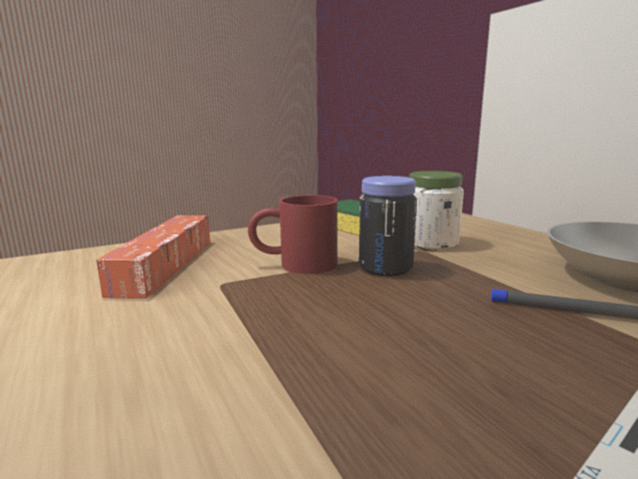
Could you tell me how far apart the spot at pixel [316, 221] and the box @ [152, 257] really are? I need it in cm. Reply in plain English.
As the crow flies, the spot at pixel [316, 221] to the box @ [152, 257] is 16.9 cm.

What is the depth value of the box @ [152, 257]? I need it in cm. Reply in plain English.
The box @ [152, 257] has a depth from the camera of 41.6 cm.

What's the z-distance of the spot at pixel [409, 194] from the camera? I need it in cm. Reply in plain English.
From the lens, the spot at pixel [409, 194] is about 43.2 cm away.

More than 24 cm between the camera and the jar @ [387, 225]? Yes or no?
yes

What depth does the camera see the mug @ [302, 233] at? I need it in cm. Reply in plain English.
The distance between the camera and the mug @ [302, 233] comes out to 45.1 cm.

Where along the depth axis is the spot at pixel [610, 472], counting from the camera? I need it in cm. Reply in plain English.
The depth of the spot at pixel [610, 472] is 16.5 cm.

